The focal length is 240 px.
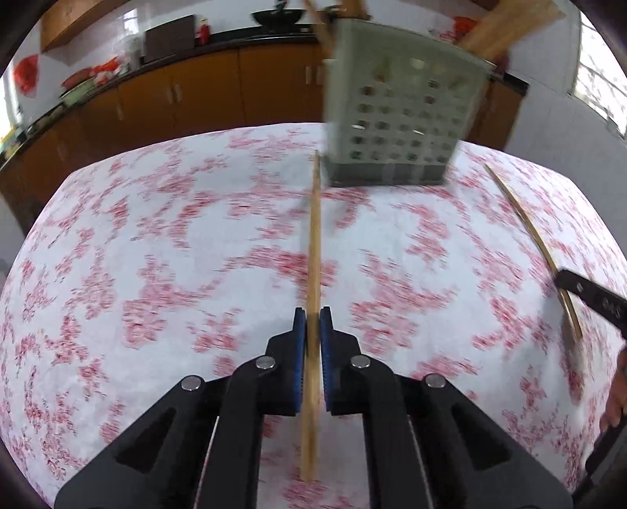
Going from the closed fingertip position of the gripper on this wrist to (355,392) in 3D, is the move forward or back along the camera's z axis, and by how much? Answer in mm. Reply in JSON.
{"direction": "back", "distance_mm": 60}

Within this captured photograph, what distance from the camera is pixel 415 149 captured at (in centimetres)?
18.6

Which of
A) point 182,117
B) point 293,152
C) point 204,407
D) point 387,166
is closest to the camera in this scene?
point 204,407

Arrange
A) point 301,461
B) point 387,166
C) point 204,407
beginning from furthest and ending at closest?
1. point 387,166
2. point 301,461
3. point 204,407

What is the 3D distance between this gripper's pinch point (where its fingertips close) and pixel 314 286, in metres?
0.019

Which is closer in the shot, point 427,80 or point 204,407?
point 204,407

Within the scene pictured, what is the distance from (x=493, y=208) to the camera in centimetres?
20.7

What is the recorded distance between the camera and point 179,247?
15.9 cm

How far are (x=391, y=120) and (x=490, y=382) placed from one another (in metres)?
0.197

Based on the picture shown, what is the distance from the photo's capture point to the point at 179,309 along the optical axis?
0.130m

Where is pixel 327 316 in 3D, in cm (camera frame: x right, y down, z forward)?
(0.7, 3.0, 11.3)

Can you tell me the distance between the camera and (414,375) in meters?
0.110

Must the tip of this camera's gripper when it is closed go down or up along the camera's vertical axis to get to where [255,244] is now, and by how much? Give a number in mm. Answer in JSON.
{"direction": "up", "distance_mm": 42}

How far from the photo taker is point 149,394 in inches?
3.73

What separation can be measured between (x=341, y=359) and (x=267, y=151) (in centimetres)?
22.6

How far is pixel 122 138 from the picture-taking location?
103.1 centimetres

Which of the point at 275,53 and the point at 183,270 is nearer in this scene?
the point at 183,270

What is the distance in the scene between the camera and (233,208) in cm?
18.6

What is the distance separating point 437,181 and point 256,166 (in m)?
0.185

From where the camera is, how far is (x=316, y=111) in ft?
3.847

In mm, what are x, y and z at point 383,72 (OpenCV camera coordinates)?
(48, -125, 126)

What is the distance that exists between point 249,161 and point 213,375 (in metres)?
0.200

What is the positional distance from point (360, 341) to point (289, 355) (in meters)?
0.052

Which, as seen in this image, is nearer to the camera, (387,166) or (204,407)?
(204,407)

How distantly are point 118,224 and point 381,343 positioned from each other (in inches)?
9.45

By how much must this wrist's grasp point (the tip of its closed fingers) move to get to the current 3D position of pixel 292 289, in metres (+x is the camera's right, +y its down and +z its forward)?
(-0.012, -0.014, 0.012)

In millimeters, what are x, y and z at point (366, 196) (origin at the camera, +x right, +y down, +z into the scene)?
(46, -50, 200)
